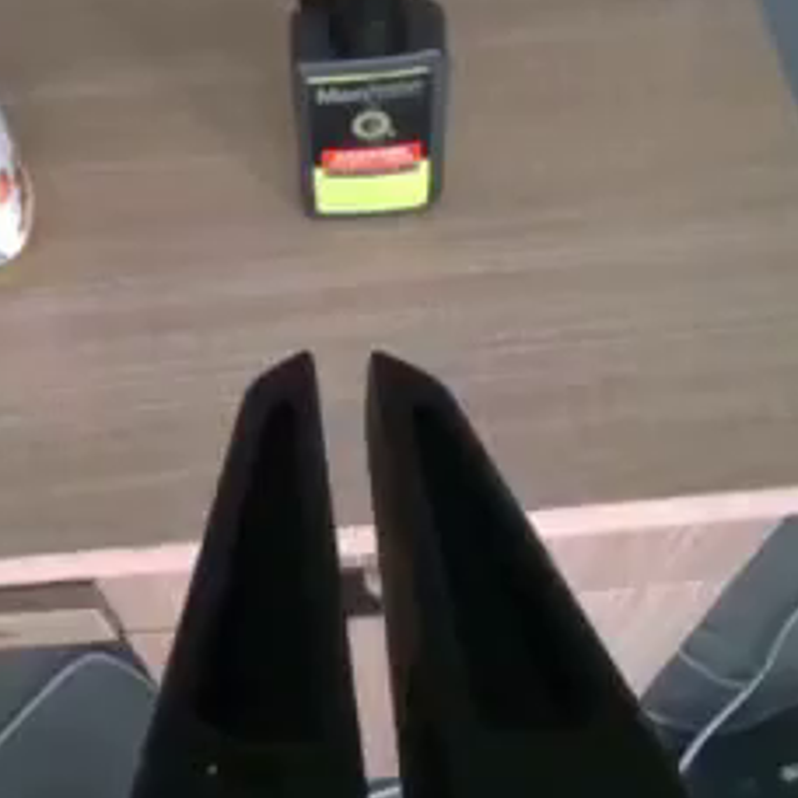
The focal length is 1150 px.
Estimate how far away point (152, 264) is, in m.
0.532
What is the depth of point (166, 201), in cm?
54.7
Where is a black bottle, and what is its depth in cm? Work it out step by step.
Pixel: (365, 29)
Edges: (297, 78), (450, 69)
Apparent span = √((450 - 297)² + (78 - 69)²) = 153 px
Real span ≈ 5.7 cm
Depth = focal length · real span / apparent span = 1150 · 5.7 / 153 = 42.8 cm
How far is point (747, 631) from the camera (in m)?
1.185
